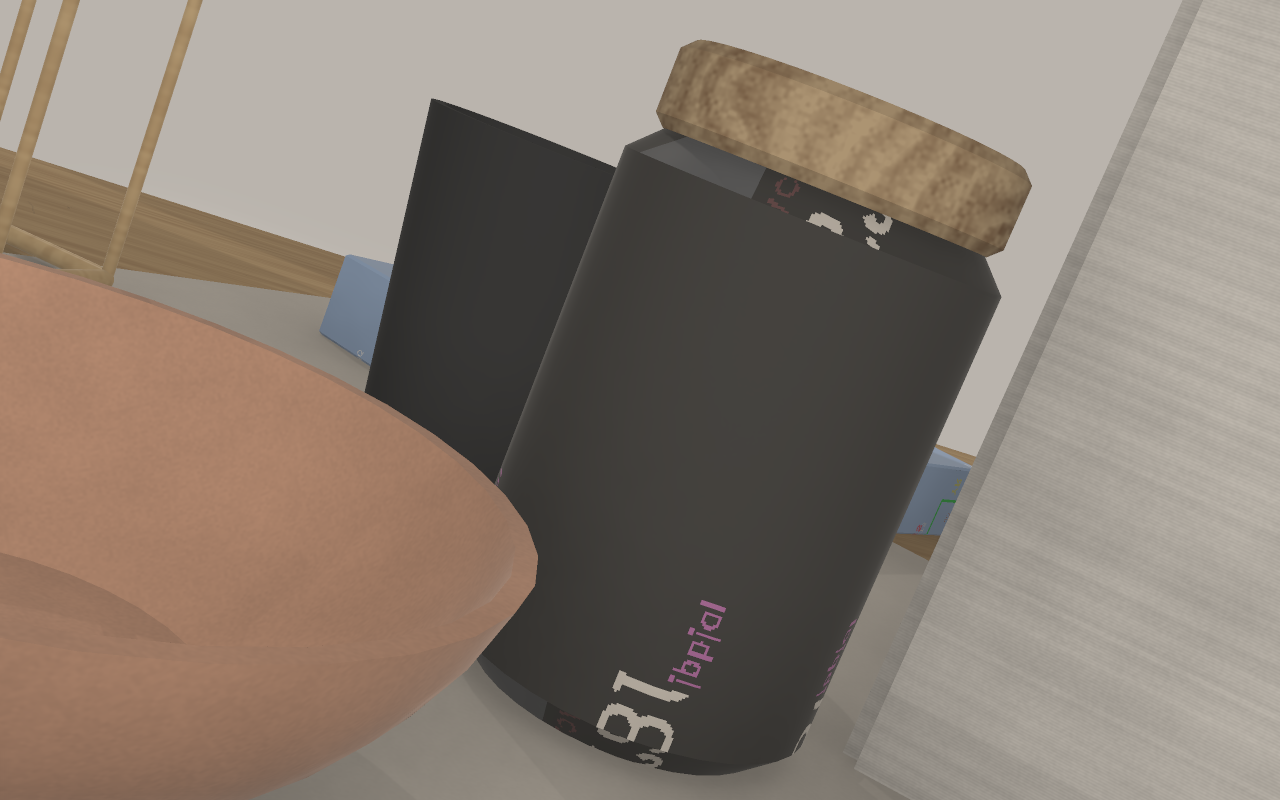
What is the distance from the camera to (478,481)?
0.193 m

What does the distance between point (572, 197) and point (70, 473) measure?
122mm

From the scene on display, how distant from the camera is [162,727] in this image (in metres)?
0.116

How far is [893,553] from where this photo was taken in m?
0.438

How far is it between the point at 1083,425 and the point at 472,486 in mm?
109

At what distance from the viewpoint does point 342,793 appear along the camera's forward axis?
0.179 metres

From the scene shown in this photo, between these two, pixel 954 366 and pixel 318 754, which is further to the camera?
pixel 954 366

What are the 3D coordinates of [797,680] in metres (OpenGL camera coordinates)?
(0.025, -0.045, -0.221)

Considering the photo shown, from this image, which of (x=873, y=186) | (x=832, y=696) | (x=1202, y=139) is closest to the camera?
(x=873, y=186)

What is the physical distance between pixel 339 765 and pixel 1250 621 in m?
0.148

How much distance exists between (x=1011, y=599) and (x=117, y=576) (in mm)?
147

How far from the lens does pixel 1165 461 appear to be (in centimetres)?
23.3

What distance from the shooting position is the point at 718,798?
22.0 cm

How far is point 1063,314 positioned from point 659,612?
0.291ft

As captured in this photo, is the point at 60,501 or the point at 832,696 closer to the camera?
the point at 60,501

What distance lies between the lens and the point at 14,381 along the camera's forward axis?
0.686ft

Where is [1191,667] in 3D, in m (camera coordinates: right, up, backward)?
(0.093, -0.045, -0.232)

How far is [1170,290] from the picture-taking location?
0.232 m

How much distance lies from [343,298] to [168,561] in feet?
0.730

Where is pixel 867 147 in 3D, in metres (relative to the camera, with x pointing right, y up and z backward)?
(0.033, 0.036, -0.199)

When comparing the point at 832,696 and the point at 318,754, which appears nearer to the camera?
the point at 318,754

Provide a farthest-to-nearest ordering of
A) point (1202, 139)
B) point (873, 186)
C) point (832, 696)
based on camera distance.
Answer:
point (832, 696) > point (1202, 139) > point (873, 186)

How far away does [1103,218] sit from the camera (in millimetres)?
240
